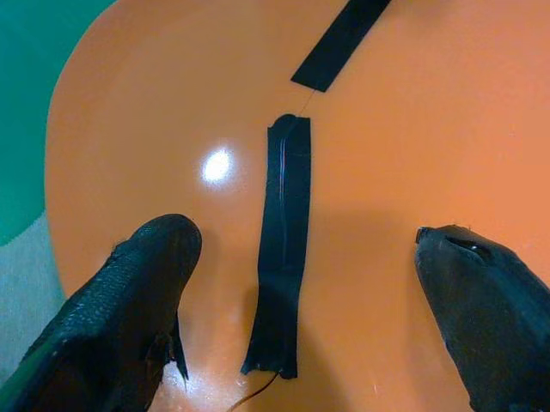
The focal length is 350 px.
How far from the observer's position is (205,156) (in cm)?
13.6

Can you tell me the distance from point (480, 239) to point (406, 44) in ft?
0.297

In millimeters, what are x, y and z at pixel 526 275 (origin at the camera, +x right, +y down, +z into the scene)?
(48, 14, 68)

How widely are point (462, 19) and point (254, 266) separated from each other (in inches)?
4.91

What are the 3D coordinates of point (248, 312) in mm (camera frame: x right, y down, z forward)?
(-9, 34, 112)

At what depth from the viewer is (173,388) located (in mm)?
101

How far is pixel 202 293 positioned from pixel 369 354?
0.179 feet

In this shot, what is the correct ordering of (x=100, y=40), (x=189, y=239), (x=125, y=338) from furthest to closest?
(x=100, y=40) → (x=189, y=239) → (x=125, y=338)

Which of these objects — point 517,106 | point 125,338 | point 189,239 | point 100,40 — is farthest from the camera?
point 100,40

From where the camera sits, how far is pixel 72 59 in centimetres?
15.3

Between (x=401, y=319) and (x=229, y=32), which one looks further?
(x=229, y=32)

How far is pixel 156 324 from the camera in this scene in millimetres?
72

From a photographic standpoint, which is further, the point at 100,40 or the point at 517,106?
the point at 100,40

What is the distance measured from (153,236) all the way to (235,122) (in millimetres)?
71

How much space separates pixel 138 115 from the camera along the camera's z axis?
146 mm

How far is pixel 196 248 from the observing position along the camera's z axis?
100 millimetres

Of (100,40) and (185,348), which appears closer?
(185,348)

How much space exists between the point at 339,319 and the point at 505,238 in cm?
5.6

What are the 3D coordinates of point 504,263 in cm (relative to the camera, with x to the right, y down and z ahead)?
(4.7, 1.2, 7.2)

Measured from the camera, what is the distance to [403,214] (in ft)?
0.375

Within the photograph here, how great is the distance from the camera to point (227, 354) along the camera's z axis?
107 millimetres

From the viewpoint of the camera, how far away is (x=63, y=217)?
0.415ft

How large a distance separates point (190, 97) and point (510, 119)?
12.1cm
